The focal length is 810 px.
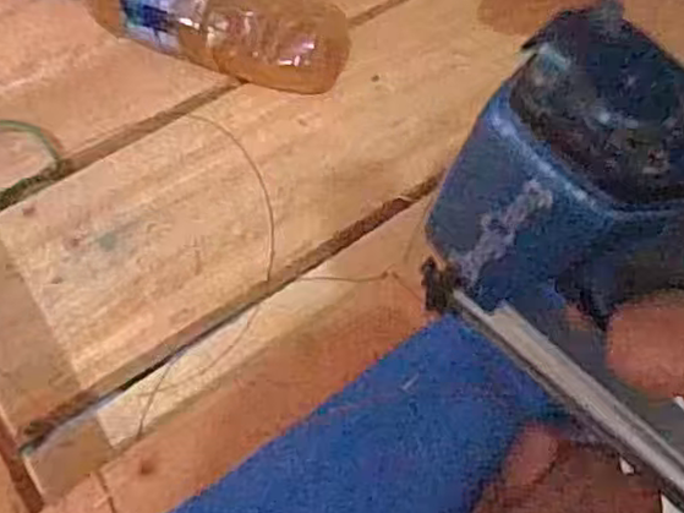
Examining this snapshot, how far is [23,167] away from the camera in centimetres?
57.7

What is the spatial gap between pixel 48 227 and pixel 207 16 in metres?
0.176

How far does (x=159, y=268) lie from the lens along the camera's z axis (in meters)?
0.530

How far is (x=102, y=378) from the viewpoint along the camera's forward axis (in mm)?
500

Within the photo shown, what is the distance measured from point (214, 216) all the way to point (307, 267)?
0.237 ft

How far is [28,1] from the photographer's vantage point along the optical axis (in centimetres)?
65.7

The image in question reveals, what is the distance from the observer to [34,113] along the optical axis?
0.598m

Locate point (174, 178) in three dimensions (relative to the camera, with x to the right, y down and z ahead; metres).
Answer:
(-0.112, -0.054, 0.564)

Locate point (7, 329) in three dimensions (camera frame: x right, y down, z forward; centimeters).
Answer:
(-19.8, 4.3, 51.8)

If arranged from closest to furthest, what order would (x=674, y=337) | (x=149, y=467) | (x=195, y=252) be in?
(x=674, y=337) < (x=149, y=467) < (x=195, y=252)

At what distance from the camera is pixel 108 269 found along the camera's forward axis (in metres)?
0.533

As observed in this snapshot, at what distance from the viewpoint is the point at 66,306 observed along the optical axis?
522mm

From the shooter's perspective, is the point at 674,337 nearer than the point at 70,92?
Yes

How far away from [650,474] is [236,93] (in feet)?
1.375

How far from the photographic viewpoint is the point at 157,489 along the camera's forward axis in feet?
1.045

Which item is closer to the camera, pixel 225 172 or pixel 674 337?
pixel 674 337

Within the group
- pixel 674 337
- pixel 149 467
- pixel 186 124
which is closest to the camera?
pixel 674 337

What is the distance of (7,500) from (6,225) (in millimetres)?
246

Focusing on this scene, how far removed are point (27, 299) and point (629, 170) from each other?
0.436 meters

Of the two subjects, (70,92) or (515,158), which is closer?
(515,158)

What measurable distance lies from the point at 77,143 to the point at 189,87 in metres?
0.086

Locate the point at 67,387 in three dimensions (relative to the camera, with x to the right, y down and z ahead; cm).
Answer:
(-15.7, 7.5, 49.9)

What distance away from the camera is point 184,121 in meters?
0.589
